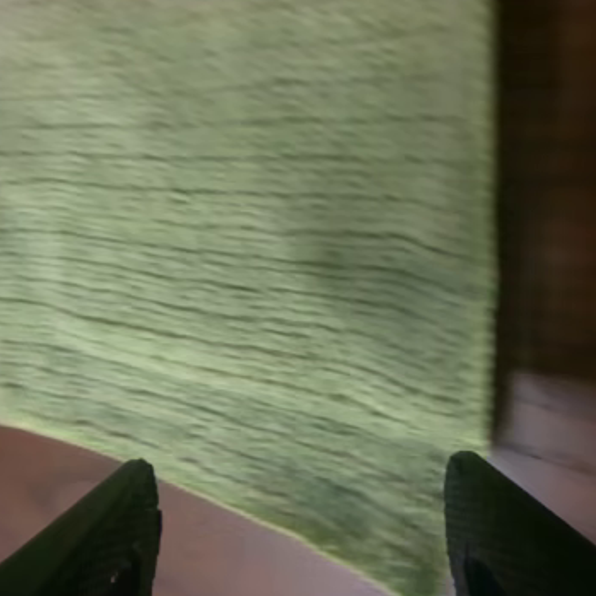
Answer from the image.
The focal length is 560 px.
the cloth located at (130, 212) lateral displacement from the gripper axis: left by 4.2 cm
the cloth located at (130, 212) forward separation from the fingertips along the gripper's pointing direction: 6.9 cm
